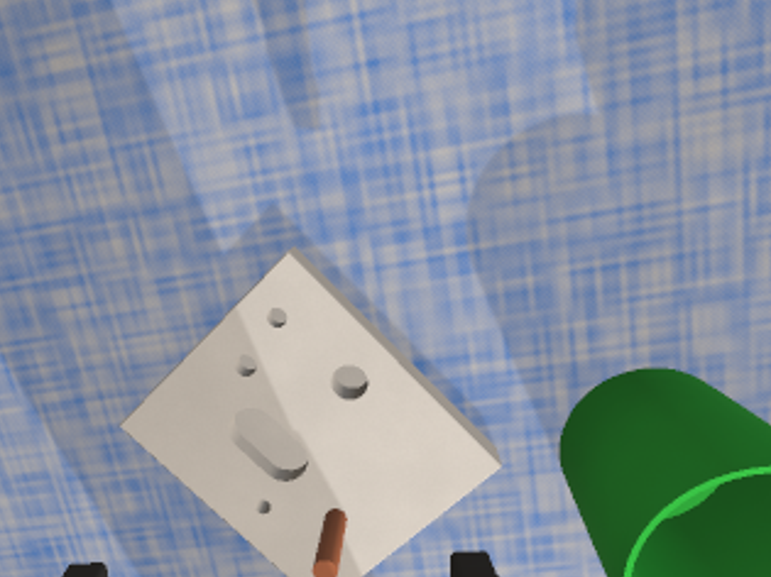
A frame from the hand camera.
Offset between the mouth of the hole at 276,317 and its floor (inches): 0.2 inches
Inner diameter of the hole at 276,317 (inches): 0.2 inches
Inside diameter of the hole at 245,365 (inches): 0.3 inches
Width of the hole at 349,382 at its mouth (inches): 0.4 inches
